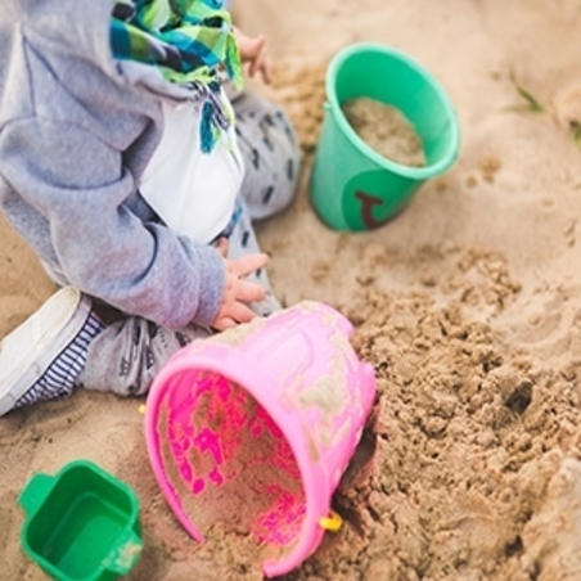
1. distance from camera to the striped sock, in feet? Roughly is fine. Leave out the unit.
4
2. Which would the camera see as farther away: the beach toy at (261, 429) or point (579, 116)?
point (579, 116)
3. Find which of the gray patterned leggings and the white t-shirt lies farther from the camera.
gray patterned leggings
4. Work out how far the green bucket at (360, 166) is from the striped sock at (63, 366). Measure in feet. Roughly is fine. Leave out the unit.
1
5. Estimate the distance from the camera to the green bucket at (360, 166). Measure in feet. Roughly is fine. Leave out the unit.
4
